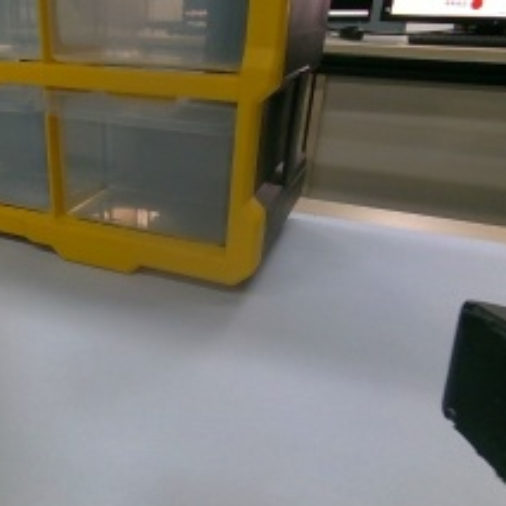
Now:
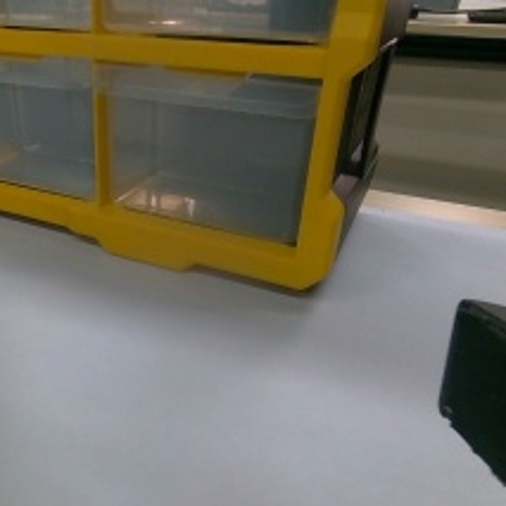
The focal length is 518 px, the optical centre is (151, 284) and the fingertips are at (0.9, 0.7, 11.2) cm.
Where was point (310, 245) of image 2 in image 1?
[237, 246]
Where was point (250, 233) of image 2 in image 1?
[188, 237]
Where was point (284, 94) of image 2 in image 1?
[208, 115]
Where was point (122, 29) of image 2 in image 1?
[68, 60]
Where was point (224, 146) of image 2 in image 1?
[162, 161]
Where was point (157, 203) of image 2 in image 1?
[109, 213]
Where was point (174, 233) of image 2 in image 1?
[122, 240]
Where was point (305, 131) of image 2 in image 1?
[227, 147]
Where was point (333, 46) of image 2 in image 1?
[244, 75]
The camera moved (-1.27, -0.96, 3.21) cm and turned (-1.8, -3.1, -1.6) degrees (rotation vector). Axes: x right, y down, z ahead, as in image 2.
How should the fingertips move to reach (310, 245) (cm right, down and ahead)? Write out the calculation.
Match in image 1: (237, 246)
Lens distortion: small
With the camera's turn undone = (237, 246) rotated by (1.8, 3.1, 1.6) degrees = (268, 232)
Parallax in x = 268 - 310 = -42 px
Pixels from centre = 268 - 151 = 117 px
Depth = (focal length * move right - pixels from centre * move ahead) / parallax = (518 * (-1.27) - 117 * 3.21) / (-42) = (-657.86 - 375.57) / (-42) = -1033.43 / (-42) = 24.6 cm
Right of the camera = (x - centre x) * depth / focal length = (310 - 151) * 24.6 / 518 = 7.6 cm
Down from the camera = (y - centre y) * depth / focal length = (245 - 284) * 24.6 / 518 = -1.9 cm
From the fingertips = (right, down, depth) - fingertips = (7.6, -1.9, 24.6) - (0.9, 0.7, 11.2) = (6.7, -2.6, 13.4) cm
If I closed now, would that point be between the fingertips? no
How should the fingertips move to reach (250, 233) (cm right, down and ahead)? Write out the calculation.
Match in image 1: (188, 237)
Lens distortion: small
With the camera's turn undone = (188, 237) rotated by (1.8, 3.1, 1.6) degrees = (218, 222)
Parallax in x = 218 - 250 = -32 px
Pixels from centre = 218 - 151 = 67 px
Depth = (focal length * move right - pixels from centre * move ahead) / parallax = (518 * (-1.27) - 67 * 3.21) / (-32) = (-657.86 - 215.07) / (-32) = -872.93 / (-32) = 27.3 cm
Right of the camera = (x - centre x) * depth / focal length = (250 - 151) * 27.3 / 518 = 5.2 cm
Down from the camera = (y - centre y) * depth / focal length = (233 - 284) * 27.3 / 518 = -2.7 cm
From the fingertips = (right, down, depth) - fingertips = (5.2, -2.7, 27.3) - (0.9, 0.7, 11.2) = (4.3, -3.4, 16.1) cm
If I closed now, would that point be between the fingertips? no
